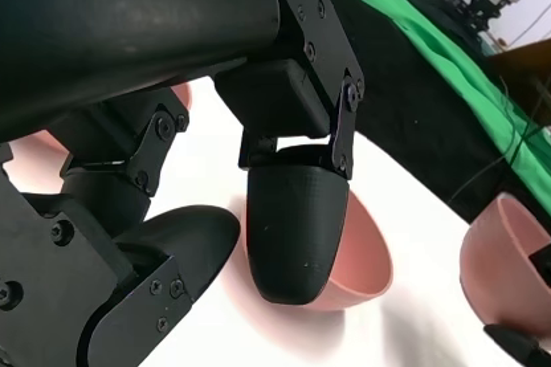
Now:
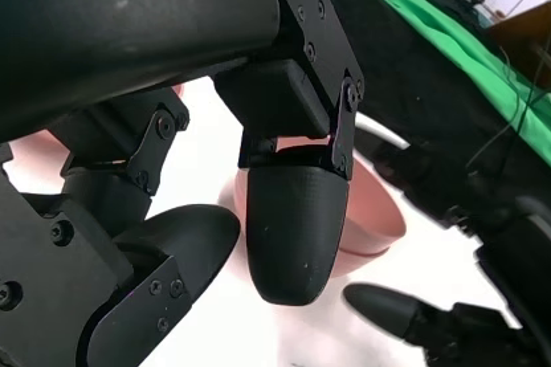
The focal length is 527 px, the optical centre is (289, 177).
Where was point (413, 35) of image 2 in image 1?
[418, 58]
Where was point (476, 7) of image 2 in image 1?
[480, 34]
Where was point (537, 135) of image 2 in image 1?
[528, 169]
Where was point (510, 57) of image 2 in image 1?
[509, 88]
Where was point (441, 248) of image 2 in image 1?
[427, 275]
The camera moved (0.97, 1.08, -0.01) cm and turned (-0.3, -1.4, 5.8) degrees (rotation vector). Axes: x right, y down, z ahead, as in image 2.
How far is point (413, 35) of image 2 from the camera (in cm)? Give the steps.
Same point in image 1: (418, 58)
Lens distortion: small
Corrected for the turn = (418, 58) rotated by (0.3, 1.4, -5.8) degrees = (419, 41)
Disparity in x = 419 - 413 = 6 px, too small to triangulate
Depth ≈ 88.3 cm
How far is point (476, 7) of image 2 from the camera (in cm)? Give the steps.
Same point in image 1: (480, 34)
Lens distortion: small
Corrected for the turn = (480, 34) rotated by (0.3, 1.4, -5.8) degrees = (479, 10)
Disparity in x = 479 - 476 = 3 px, too small to triangulate
Depth ≈ 139.6 cm
